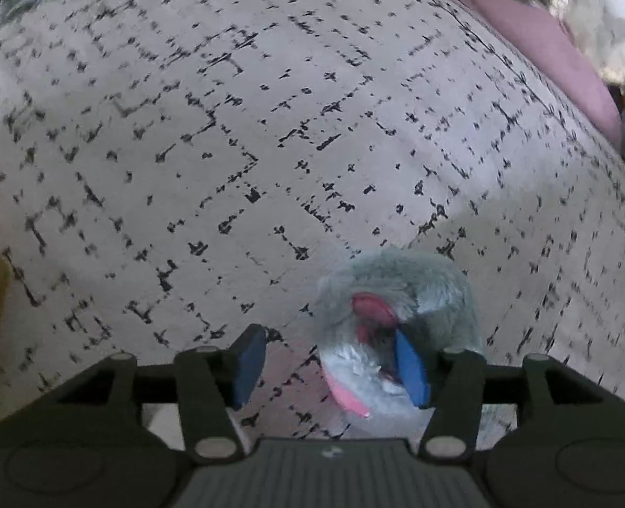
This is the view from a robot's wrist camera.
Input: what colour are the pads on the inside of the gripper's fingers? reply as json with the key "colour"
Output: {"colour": "blue"}
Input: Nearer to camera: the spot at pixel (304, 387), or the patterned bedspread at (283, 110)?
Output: The spot at pixel (304, 387)
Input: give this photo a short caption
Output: gripper reaching for a fluffy soft toy
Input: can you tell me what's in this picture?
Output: a black gripper with blue pads is reaching over a pale fabric with dark speckled markings, next to a fluffy grey soft toy with pink parts.
